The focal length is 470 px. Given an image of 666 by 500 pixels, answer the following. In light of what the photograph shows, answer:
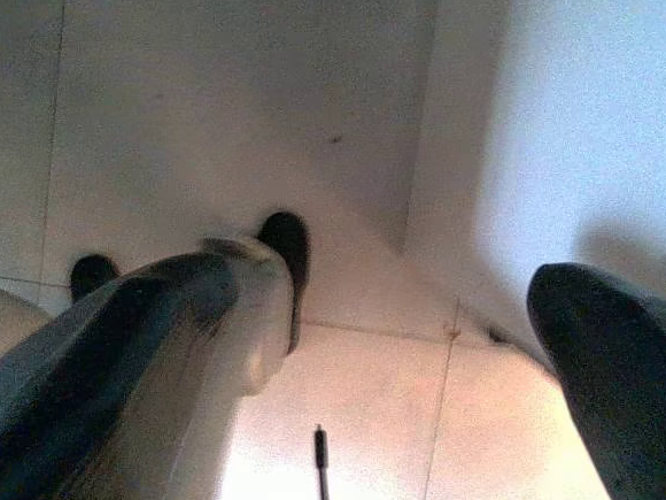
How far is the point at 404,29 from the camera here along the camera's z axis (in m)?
0.56

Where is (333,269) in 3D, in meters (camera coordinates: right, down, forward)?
(0.001, 0.026, 0.621)

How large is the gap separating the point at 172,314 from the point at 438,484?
2.303ft

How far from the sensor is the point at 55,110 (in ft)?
1.93

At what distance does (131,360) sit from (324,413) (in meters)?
0.63

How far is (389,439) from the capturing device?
0.66 meters

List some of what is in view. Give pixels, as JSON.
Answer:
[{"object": "white wall", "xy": [572, 114]}]

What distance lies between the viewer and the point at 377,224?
607mm

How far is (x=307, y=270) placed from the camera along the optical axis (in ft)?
2.04

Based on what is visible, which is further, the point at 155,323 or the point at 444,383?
the point at 444,383

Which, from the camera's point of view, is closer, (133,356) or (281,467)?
(133,356)

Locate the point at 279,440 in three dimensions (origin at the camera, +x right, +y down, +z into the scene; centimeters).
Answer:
(-7.6, 27.1, 66.2)

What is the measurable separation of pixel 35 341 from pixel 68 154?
0.62 m

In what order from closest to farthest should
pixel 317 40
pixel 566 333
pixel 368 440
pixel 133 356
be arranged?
pixel 133 356 < pixel 566 333 < pixel 317 40 < pixel 368 440

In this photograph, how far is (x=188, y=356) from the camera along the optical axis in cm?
7.7

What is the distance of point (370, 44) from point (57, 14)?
382mm

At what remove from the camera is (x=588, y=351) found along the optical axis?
0.262 ft

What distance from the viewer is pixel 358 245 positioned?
2.015 ft
